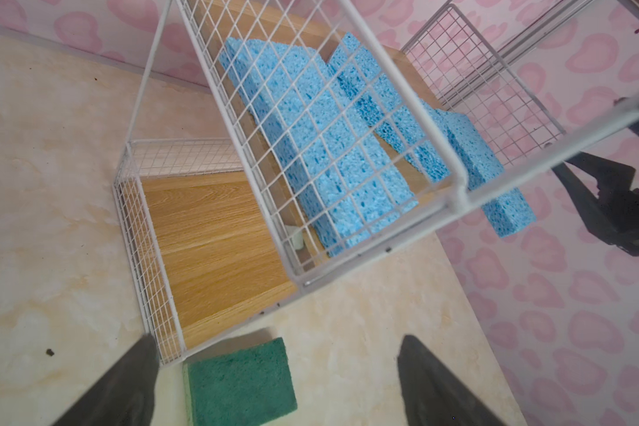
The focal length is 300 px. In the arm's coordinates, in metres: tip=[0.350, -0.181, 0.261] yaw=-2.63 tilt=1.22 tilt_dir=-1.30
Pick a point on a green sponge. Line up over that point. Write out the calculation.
Green sponge: at (238, 386)
Where the gripper would land: (122, 405)
Gap right in the image ≈ 0.102 m
Gap up in the image ≈ 0.018 m
Image right, in the arm's axes = (cos(yaw), sin(yaw)) = (cos(-2.63), sin(-2.63)) = (-0.872, -0.490)
Image up, in the arm's axes = (-sin(yaw), cos(yaw)) = (0.490, -0.872)
Move = gap right * image right + gap up * image up = 0.102 * (-0.872, -0.490) + 0.018 * (0.490, -0.872) = (-0.080, -0.066) m
Target = tip + move = (0.350, -0.181) + (-0.080, -0.066) = (0.270, -0.247) m
Length of the move = sqrt((-0.080)^2 + (-0.066)^2) = 0.104 m
Already lined up (within 0.02 m)? 0.104 >= 0.02, so no
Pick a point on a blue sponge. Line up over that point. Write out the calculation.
Blue sponge: at (262, 79)
Where the gripper would land: (122, 405)
Gap right in the image ≈ -0.018 m (measured in the arm's xy plane; from this camera angle, the point appears right of the landing spot)
Gap up in the image ≈ 0.113 m
Image right, in the arm's axes = (cos(yaw), sin(yaw)) = (cos(-2.63), sin(-2.63)) = (-0.872, -0.490)
Image up, in the arm's axes = (-sin(yaw), cos(yaw)) = (0.490, -0.872)
Move = gap right * image right + gap up * image up = -0.018 * (-0.872, -0.490) + 0.113 * (0.490, -0.872) = (0.071, -0.090) m
Target = tip + move = (0.350, -0.181) + (0.071, -0.090) = (0.421, -0.271) m
Length of the move = sqrt(0.071^2 + (-0.090)^2) = 0.115 m
Already lined up (within 0.02 m)? 0.115 >= 0.02, so no
